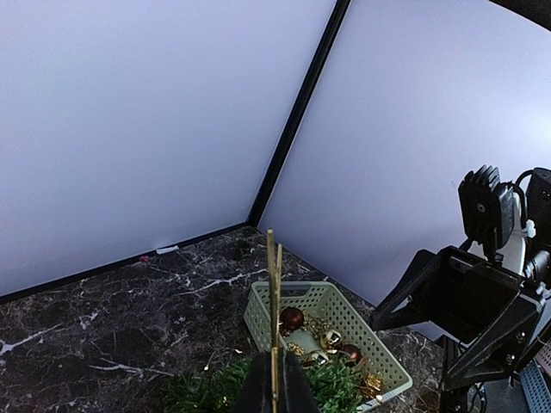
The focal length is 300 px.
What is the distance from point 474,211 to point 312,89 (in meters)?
0.769

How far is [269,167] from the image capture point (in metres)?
0.937

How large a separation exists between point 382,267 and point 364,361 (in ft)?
1.226

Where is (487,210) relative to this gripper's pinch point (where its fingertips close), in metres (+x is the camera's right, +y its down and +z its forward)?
(0.143, -0.052, 0.067)

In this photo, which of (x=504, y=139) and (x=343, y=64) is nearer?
(x=504, y=139)

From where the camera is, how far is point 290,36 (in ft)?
2.220

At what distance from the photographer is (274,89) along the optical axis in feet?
2.440

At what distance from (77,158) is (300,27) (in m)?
0.632

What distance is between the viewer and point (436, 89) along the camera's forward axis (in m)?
0.663

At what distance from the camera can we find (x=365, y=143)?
79.4cm

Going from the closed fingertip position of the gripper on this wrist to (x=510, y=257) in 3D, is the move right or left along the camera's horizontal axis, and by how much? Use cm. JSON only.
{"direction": "right", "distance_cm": 21.4}

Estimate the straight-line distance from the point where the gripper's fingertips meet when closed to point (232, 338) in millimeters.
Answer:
446

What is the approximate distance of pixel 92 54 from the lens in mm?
331

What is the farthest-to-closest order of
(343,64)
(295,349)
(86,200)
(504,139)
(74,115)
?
(343,64) → (504,139) → (295,349) → (86,200) → (74,115)

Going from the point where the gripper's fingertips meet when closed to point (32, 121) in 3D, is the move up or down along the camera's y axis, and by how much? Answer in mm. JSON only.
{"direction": "up", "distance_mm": 172}

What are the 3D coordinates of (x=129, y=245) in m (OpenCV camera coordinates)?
(-0.298, 0.081, 0.585)

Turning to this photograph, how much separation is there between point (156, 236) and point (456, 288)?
604mm

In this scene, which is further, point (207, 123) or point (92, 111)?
point (207, 123)

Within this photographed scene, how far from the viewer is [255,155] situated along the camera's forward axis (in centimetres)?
83.5

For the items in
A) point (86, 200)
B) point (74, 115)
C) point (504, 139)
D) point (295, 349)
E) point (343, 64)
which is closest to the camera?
point (74, 115)

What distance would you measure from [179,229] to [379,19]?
813mm

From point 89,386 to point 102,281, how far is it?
0.222 metres

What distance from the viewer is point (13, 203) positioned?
0.324m

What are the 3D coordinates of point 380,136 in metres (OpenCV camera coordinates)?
(0.314, -0.199, 0.769)

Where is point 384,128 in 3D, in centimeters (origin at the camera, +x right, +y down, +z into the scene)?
(32.2, -22.0, 75.9)

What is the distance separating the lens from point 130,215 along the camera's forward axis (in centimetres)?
55.0

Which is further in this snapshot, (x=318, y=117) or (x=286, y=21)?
(x=318, y=117)
